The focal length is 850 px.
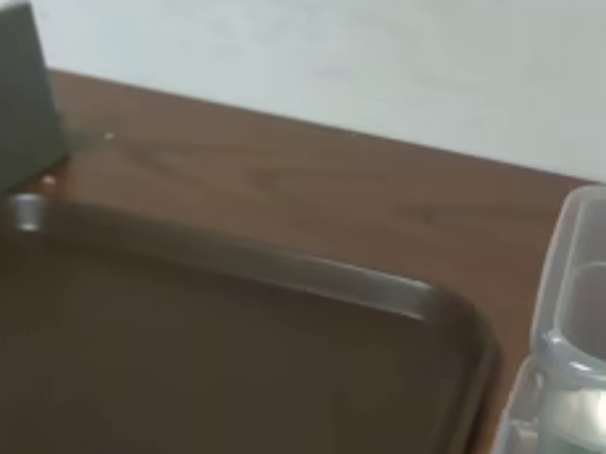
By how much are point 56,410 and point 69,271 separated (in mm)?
108

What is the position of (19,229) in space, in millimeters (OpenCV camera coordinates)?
(-147, 2, 491)

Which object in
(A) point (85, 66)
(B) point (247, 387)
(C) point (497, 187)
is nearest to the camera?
(B) point (247, 387)

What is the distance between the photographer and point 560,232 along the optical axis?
30.4cm

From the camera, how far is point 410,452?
0.343m

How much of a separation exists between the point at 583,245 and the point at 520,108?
0.281m

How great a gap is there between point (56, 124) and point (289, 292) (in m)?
0.214

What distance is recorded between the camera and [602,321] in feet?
1.165

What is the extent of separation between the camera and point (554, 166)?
596 mm

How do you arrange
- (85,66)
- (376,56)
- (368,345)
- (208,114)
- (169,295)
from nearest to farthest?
(368,345)
(169,295)
(376,56)
(208,114)
(85,66)

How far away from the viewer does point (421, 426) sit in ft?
1.172

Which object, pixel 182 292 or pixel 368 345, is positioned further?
pixel 182 292

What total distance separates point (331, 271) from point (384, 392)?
85mm

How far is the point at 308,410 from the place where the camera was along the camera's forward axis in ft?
1.199

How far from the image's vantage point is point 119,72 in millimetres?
705

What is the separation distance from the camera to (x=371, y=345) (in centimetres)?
40.7

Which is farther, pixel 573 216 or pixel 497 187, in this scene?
pixel 497 187

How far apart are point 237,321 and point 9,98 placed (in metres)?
0.207

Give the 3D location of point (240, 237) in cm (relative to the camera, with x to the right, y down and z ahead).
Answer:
(-3.3, 0.6, 50.1)

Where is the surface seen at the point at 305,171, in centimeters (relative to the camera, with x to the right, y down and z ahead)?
(0.4, -3.6, 57.8)

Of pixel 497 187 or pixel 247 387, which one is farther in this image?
pixel 497 187

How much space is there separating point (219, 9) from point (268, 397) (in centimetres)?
36.4

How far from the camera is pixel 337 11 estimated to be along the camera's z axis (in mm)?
615
